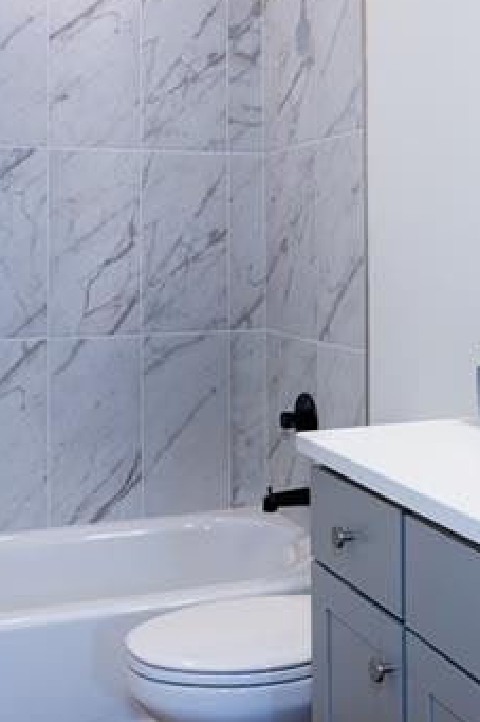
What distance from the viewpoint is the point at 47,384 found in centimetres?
300

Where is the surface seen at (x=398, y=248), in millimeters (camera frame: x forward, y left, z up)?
(2315, -384, 274)

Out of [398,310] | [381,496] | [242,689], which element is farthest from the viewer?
[398,310]

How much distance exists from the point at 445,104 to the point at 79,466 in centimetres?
164

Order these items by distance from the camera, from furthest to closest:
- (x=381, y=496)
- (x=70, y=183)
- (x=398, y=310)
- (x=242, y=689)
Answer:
1. (x=70, y=183)
2. (x=398, y=310)
3. (x=242, y=689)
4. (x=381, y=496)

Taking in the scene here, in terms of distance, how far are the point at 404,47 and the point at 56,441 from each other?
160cm

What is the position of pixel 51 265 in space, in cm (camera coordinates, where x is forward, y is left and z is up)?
(296, 58, 30)

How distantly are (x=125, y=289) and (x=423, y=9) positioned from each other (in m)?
1.34

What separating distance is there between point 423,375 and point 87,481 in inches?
50.2

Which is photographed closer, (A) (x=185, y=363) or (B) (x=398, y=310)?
(B) (x=398, y=310)

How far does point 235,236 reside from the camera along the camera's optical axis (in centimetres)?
316

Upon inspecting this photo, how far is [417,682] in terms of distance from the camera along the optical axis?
1285mm

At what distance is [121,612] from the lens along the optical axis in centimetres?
245

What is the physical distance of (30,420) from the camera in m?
3.00

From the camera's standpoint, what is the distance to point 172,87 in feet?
9.92

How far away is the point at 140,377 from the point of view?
3107 mm

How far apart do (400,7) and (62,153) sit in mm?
1196

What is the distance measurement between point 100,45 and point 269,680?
6.43ft

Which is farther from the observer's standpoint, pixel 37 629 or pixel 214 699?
pixel 37 629

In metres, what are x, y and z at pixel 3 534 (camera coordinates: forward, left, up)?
(2.99, 0.71, -0.51)

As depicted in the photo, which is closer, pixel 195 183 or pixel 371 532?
pixel 371 532

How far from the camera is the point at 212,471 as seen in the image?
10.6 ft

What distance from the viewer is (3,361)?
295 centimetres
